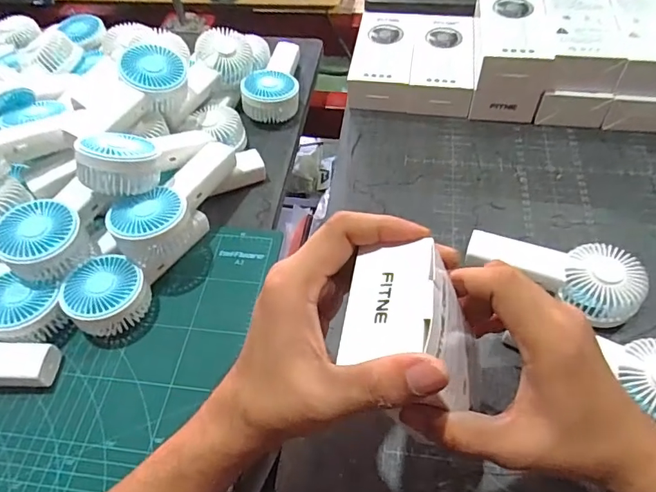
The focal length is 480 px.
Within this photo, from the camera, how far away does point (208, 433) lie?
9.82 inches

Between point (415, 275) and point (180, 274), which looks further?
point (180, 274)

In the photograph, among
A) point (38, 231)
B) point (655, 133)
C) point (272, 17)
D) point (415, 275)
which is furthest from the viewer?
point (272, 17)

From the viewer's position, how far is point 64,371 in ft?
1.277

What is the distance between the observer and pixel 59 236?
38.7 centimetres

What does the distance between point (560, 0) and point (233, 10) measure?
0.481 metres

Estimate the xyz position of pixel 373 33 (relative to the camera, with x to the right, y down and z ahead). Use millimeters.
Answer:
(55, -259, 583)

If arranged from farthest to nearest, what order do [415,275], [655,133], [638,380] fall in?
[655,133]
[638,380]
[415,275]

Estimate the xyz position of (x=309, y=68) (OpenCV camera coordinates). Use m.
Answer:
(-0.024, -0.233, 0.629)

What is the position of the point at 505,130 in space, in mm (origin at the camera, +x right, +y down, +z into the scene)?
(201, -130, 534)

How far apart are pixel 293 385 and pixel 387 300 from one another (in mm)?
60

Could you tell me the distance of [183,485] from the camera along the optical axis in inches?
9.74

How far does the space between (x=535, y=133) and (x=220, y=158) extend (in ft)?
1.131

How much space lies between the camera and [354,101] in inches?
21.66

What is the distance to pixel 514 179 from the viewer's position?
48.6cm

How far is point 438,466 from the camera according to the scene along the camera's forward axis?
0.333 metres

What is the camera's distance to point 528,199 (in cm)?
46.8

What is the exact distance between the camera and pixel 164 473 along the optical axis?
24.9cm

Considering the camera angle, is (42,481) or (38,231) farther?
(38,231)

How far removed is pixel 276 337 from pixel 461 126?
399 mm

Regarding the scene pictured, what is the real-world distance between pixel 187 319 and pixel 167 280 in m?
0.048

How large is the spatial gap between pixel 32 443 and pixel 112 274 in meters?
0.136

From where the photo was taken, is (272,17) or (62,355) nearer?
(62,355)
